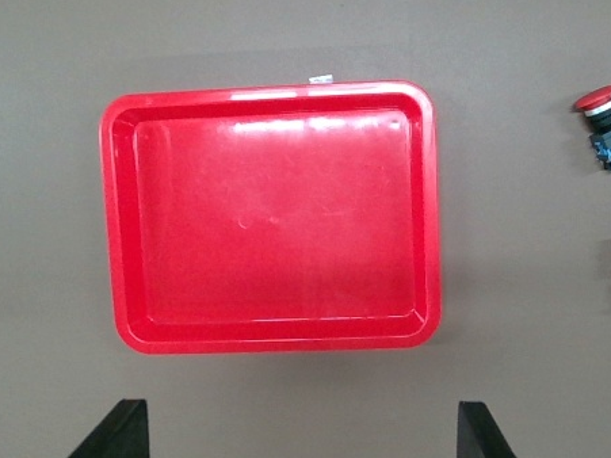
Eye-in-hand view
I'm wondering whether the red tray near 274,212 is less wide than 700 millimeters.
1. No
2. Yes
2
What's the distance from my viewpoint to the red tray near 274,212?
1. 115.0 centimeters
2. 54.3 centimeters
2
